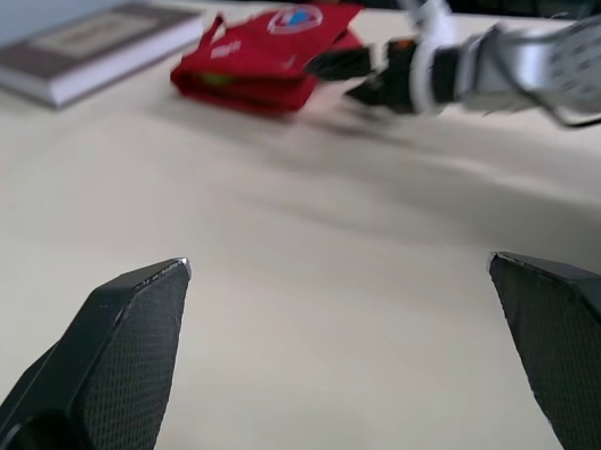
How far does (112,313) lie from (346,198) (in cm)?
29.2

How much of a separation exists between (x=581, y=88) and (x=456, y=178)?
0.351ft

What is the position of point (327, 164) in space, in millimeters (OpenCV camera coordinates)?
(24, -52, 389)

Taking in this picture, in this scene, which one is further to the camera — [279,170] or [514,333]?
[279,170]

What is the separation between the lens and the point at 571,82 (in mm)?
302

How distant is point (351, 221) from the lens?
329mm

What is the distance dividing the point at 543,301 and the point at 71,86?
21.95 inches

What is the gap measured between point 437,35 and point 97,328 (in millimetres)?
377

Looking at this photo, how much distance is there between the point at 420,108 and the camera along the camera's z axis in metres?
0.378

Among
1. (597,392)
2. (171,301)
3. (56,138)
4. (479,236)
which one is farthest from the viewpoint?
(56,138)

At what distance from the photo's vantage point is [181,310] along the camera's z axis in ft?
0.329

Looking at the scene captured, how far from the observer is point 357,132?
0.428m

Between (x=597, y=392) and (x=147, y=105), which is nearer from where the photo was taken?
(x=597, y=392)

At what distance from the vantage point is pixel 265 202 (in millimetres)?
349

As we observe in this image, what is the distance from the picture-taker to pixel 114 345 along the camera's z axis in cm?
6.4

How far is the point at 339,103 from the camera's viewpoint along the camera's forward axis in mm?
477

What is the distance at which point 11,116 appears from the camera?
0.486 m

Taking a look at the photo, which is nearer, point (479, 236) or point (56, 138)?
point (479, 236)

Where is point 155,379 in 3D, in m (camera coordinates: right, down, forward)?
(-0.026, 0.028, 0.080)

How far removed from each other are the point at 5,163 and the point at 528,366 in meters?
0.466

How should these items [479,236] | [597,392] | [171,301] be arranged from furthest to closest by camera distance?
[479,236], [171,301], [597,392]

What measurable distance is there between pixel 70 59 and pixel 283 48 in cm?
25.8

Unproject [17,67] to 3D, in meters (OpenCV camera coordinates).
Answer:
(-0.332, -0.185, 0.523)
